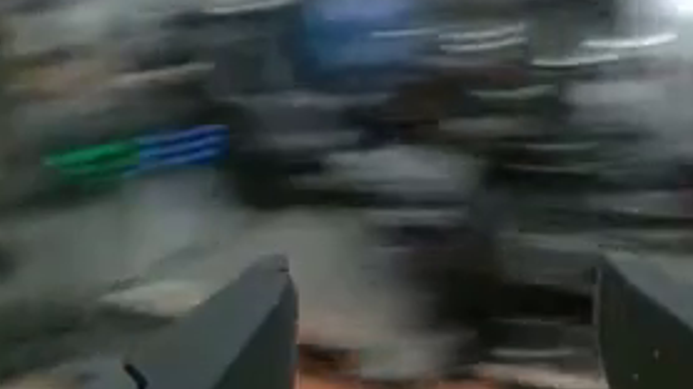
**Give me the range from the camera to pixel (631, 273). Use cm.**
Close to 10cm.

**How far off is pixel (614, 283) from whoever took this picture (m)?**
About 0.10m.

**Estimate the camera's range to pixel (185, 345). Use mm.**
80mm or so.

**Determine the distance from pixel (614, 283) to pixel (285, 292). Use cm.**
Roughly 4cm.

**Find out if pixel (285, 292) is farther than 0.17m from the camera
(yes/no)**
no

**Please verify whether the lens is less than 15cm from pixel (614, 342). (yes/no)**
yes

